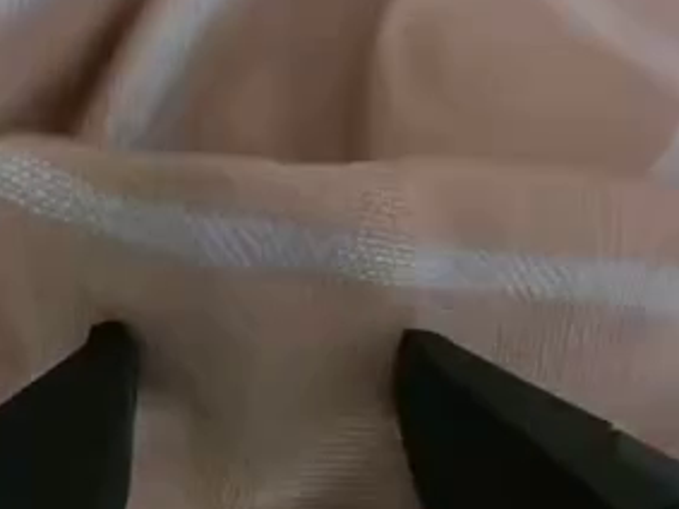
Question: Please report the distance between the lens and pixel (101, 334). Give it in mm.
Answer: Depth: 99 millimetres.

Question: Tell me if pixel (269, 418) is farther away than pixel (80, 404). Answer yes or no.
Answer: Yes.

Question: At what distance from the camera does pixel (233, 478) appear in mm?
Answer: I'd say 114 millimetres.

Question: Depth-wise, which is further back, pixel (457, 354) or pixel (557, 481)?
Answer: Looks like pixel (457, 354).

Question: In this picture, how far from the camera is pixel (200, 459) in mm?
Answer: Roughly 113 millimetres from the viewpoint.

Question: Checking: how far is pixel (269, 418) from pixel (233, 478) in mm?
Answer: Just about 11 millimetres.

